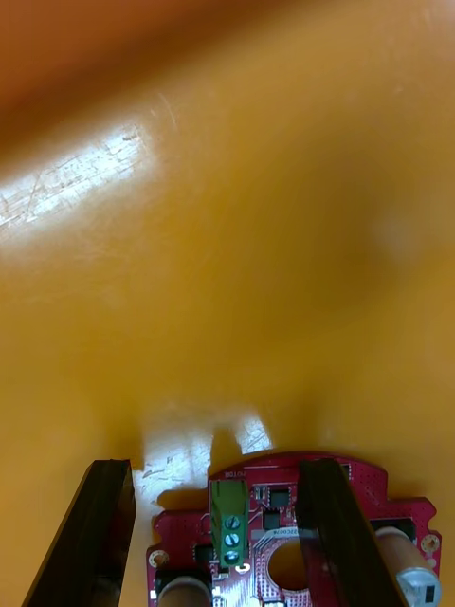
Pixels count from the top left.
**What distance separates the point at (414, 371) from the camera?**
10.5 centimetres.

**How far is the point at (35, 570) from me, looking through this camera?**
11.9 centimetres.

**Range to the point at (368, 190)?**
8.9 centimetres.

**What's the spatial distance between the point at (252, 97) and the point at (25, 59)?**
4.9 centimetres.

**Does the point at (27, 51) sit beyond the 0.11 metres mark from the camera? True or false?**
False.

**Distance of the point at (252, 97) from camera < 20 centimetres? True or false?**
True.

